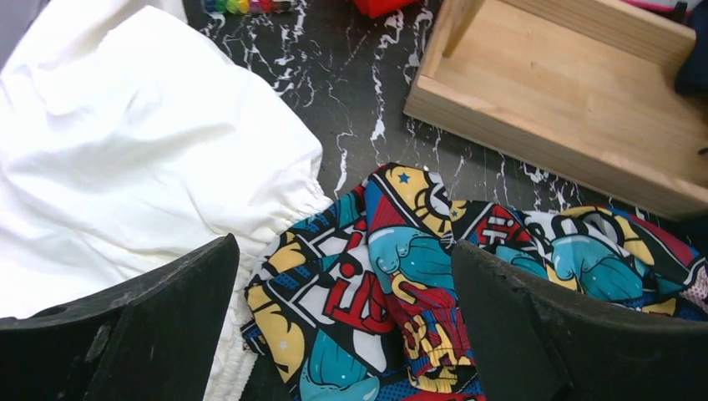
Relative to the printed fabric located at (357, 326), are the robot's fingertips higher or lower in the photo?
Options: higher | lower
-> higher
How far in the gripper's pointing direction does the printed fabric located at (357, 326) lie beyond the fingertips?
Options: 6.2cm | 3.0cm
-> 3.0cm
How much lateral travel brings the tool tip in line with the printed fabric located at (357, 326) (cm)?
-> 1.1cm to the right
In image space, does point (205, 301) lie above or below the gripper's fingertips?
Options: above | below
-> below
